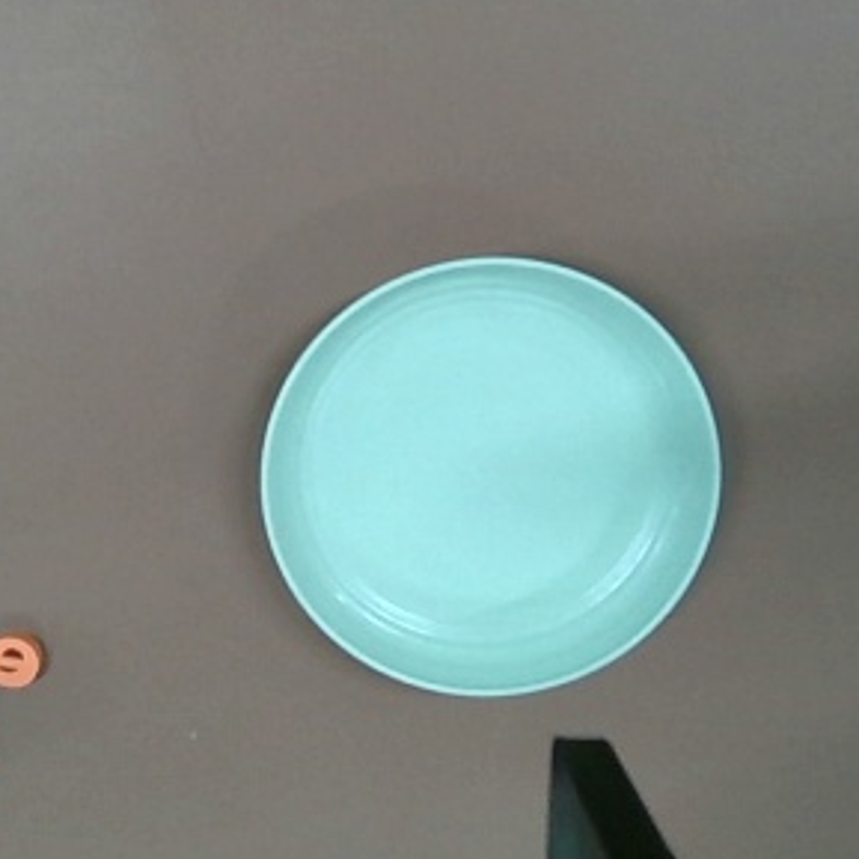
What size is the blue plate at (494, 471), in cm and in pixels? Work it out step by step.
True size ≈ 19.9 cm
Edges: (263, 477), (717, 477)
Size in pixels = 717 - 263 = 454 px
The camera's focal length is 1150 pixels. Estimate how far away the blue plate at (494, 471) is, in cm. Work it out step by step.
Distance from the camera = focal length * true size / size in pixels = 1150 * 19.9 / 454 = 50.4 cm
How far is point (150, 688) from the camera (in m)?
0.551
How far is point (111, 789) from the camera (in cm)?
56.2
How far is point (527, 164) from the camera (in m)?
0.498
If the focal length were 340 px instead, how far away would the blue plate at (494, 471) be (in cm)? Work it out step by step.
Distance from the camera = focal length * true size / size in pixels = 340 * 19.9 / 454 = 14.9 cm
